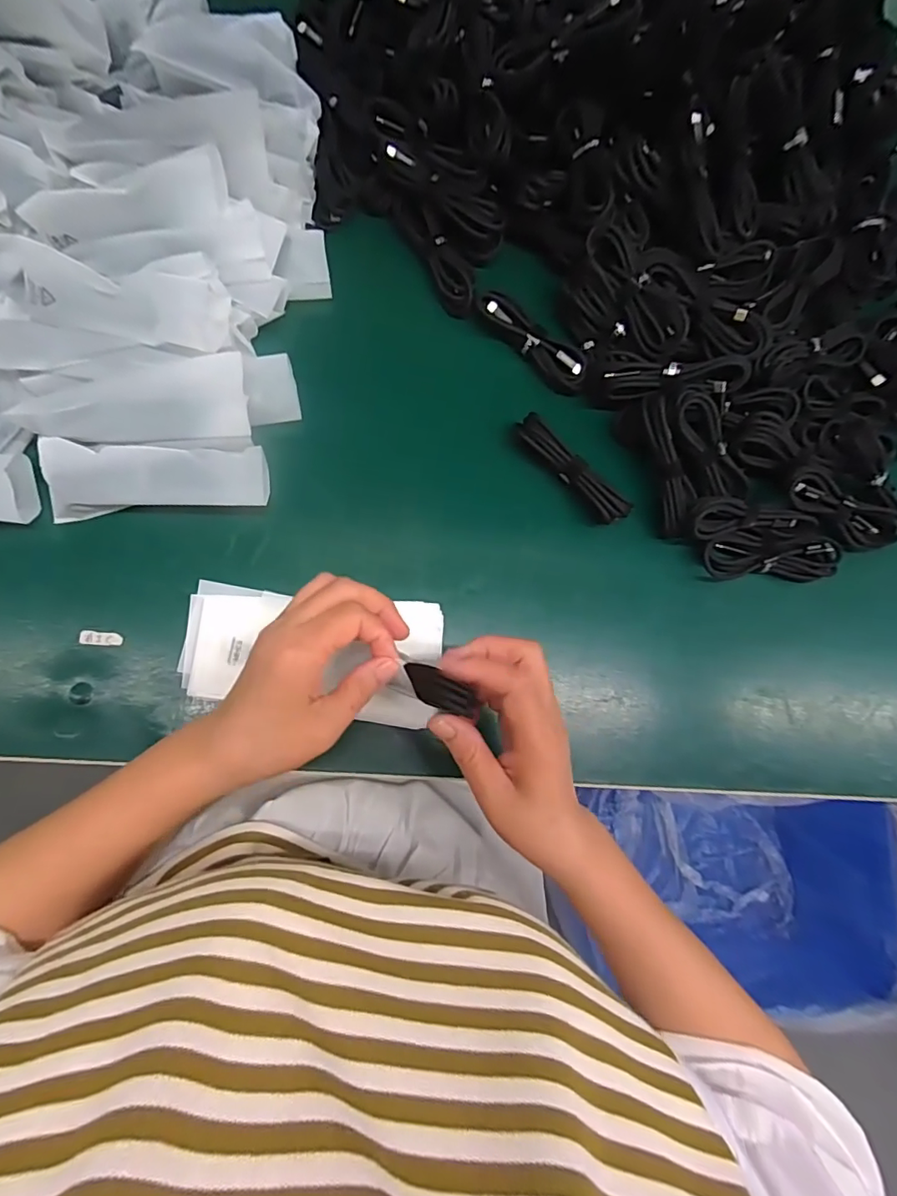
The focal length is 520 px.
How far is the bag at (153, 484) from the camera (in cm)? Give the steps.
Edges: (44, 480), (270, 481)
True size ≈ 16.6 cm
Size in pixels = sqrt((270 - 44)^2 + (481 - 480)^2) = 226 px
Depth = focal length * true size / size in pixels = 520 * 16.6 / 226 = 38.2 cm
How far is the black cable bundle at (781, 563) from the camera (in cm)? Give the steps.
Edges: (702, 563), (841, 560)
True size ≈ 11.4 cm
Size in pixels = sqrt((841 - 702)^2 + (563 - 560)^2) = 139 px
Depth = focal length * true size / size in pixels = 520 * 11.4 / 139 = 42.6 cm
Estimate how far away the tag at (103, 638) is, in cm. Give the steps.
Edges: (78, 637), (123, 641)
True size ≈ 3.3 cm
Size in pixels = sqrt((123 - 78)^2 + (641 - 637)^2) = 45 px
Depth = focal length * true size / size in pixels = 520 * 3.3 / 45 = 38.1 cm
